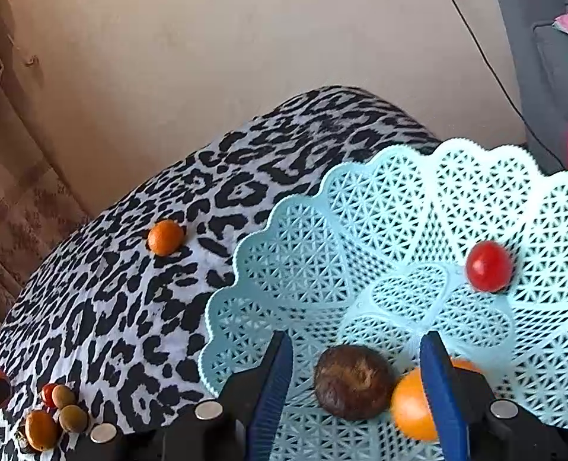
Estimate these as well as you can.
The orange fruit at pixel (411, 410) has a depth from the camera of 0.13 meters.
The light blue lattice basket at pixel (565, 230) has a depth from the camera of 0.15 meters.
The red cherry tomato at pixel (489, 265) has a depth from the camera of 0.17 meters.
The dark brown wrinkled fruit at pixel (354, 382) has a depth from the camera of 0.16 meters.
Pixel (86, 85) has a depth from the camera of 1.09 meters.
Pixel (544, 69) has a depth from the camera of 0.86 meters.
